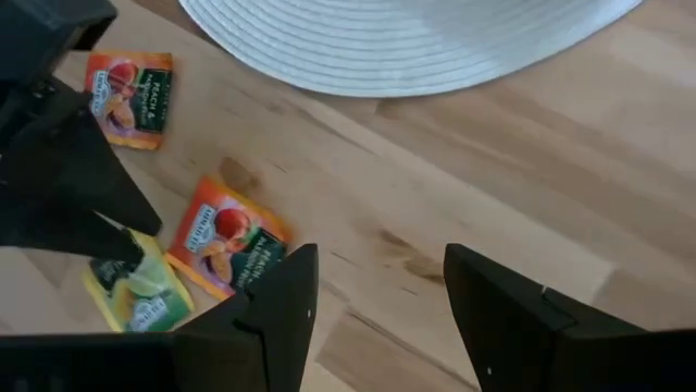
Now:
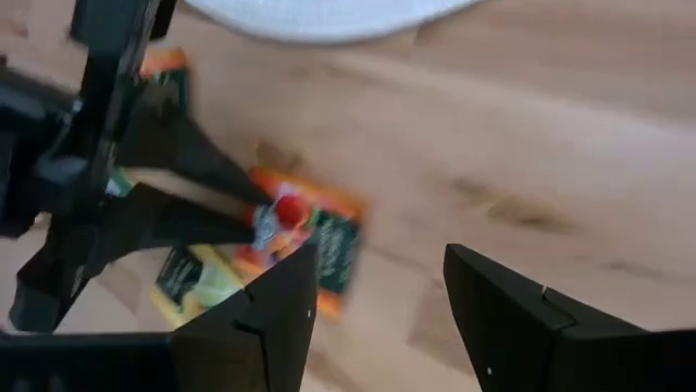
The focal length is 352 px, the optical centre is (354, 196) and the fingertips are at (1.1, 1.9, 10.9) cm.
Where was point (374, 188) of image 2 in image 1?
[309, 221]
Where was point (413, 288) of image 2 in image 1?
[329, 313]
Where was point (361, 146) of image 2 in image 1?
[309, 184]
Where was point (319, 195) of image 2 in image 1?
[258, 216]
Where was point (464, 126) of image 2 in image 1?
[398, 190]
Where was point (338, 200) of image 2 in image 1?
[273, 225]
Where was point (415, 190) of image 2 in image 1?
[344, 230]
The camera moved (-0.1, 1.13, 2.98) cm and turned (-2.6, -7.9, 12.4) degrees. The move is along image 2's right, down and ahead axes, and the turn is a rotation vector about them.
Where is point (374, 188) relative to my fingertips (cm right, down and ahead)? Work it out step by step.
Same point in image 1: (309, 221)
Lens distortion: small
With the camera's turn undone = (309, 221) rotated by (2.6, 7.9, -12.4) degrees = (362, 209)
Disparity in y = 209 − 188 = 21 px
Pixels from centre = 209 − 196 = 13 px
Depth = (focal length × move down − pixels from centre × move ahead) / disparity = (352 × 1.13 − 13 × 2.98) / 21 = (397.76 − 38.74) / 21 = 359.02 / 21 = 17.1 cm
Right of the camera = (x − centre x) × depth / focal length = (374 − 354) × 17.1 / 352 = 1.0 cm
Down from the camera = (y − centre y) × depth / focal length = (188 − 196) × 17.1 / 352 = -0.4 cm
From the fingertips = (right, down, depth) − fingertips = (1.0, -0.4, 17.1) − (1.1, 1.9, 10.9) = (-0.1, -2.3, 6.2) cm
Between the fingers? no
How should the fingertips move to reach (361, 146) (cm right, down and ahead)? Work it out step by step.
Same point in image 1: (309, 184)
Lens distortion: small
With the camera's turn undone = (309, 184) rotated by (2.6, 7.9, -12.4) degrees = (354, 173)
Disparity in y = 173 − 146 = 27 px
Pixels from centre = 173 − 196 = -23 px
Depth = (focal length × move down − pixels from centre × move ahead) / disparity = (352 × 1.13 − (-23) × 2.98) / 27 = (397.76 − (-68.54)) / 27 = 466.3 / 27 = 17.3 cm
Right of the camera = (x − centre x) × depth / focal length = (361 − 354) × 17.3 / 352 = 0.3 cm
Down from the camera = (y − centre y) × depth / focal length = (146 − 196) × 17.3 / 352 = -2.5 cm
From the fingertips = (right, down, depth) − fingertips = (0.3, -2.5, 17.3) − (1.1, 1.9, 10.9) = (-0.8, -4.4, 6.4) cm
Between the fingers? no
